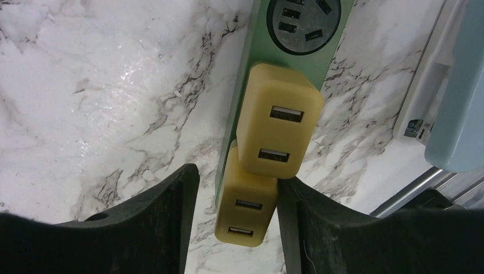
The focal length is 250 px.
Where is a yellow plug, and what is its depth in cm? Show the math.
Position in the image: (247, 201)
Opposite edges: (221, 189), (276, 200)
Span in the image = sqrt((276 - 221)^2 + (200 - 189)^2) = 56 px
Real span ≈ 2.6 cm
Distance = focal length * real span / span in the image = 250 * 2.6 / 56 = 11.6 cm
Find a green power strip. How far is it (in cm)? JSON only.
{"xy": [296, 27], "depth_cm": 12.2}
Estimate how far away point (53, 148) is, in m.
0.18
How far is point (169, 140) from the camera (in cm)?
18.2
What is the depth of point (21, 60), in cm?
14.8
